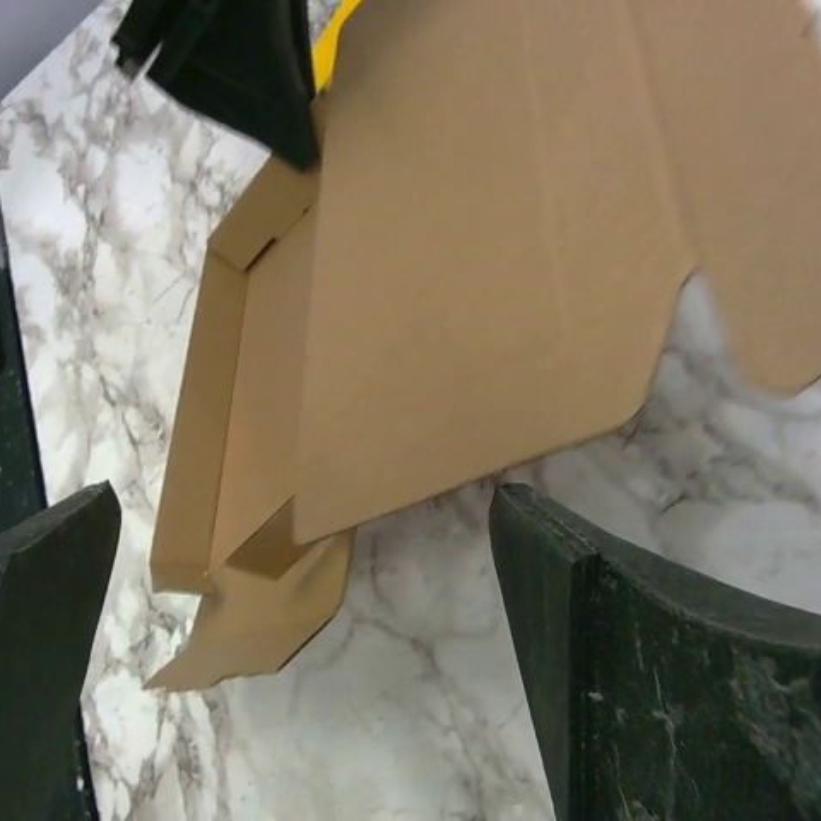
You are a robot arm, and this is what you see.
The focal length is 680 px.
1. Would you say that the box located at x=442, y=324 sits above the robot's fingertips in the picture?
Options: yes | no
yes
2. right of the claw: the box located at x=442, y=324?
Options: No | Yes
Yes
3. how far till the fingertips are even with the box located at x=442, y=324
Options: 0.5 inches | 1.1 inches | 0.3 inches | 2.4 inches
2.4 inches
